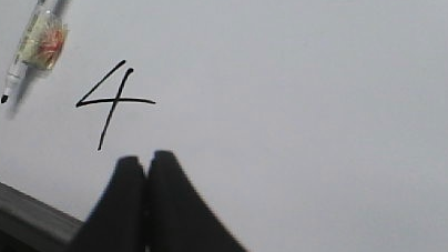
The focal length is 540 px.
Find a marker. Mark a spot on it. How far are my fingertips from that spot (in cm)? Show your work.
Where the fingertips would meet: at (150, 195), depth: about 11.7 cm
Marker: at (43, 36), depth: about 46.9 cm
Forward = object depth - fingertip depth = 46.9 - 11.7 = 35.2 cm
Right of the fingertips: about -9.0 cm
Down from the fingertips: about -4.2 cm
Total distance = sqrt(forward^2 + right^2 + down^2) = sqrt(35.2^2 + (-9.0)^2 + (-4.2)^2) = 36.6 cm
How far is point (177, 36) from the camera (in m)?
0.411
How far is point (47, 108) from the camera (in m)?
0.462
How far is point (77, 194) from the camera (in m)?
0.412
